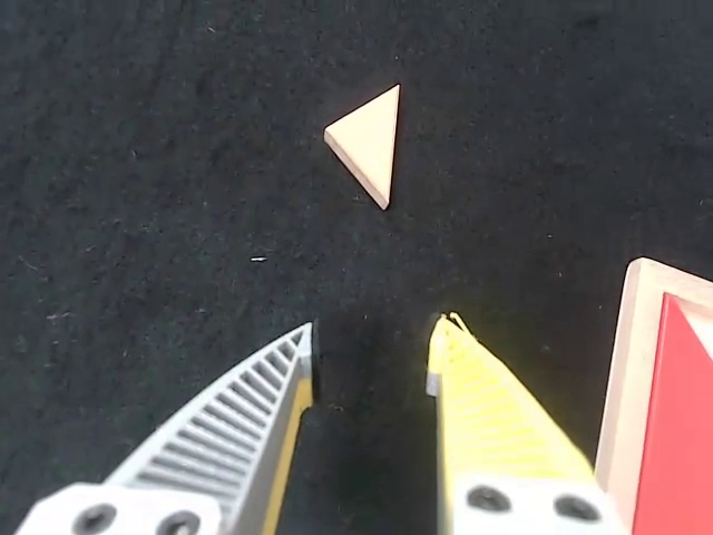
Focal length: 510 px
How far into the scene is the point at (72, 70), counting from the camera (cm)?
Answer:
Depth: 18.0 cm.
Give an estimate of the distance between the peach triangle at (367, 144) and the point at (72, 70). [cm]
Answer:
About 10.7 cm.
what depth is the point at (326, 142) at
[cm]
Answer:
That's 18.5 cm.
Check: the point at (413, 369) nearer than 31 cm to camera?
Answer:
yes
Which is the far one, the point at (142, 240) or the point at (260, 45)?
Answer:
It's the point at (260, 45).
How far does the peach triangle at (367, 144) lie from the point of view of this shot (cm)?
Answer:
About 18.1 cm from the camera.
